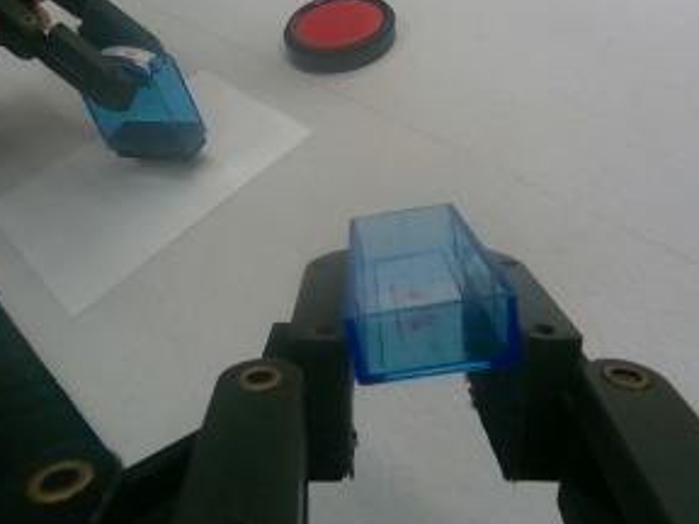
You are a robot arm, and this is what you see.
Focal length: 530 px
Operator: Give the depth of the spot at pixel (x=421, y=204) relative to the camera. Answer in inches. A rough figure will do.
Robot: 9 in.
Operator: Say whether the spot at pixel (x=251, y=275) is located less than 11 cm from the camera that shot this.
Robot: Nope.
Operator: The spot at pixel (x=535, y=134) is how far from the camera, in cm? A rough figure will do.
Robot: 26 cm.
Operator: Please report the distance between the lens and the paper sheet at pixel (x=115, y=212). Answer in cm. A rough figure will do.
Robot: 27 cm.
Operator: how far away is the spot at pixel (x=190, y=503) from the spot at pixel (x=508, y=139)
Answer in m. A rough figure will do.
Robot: 0.24 m.
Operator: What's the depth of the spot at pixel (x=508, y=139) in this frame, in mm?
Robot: 257 mm.
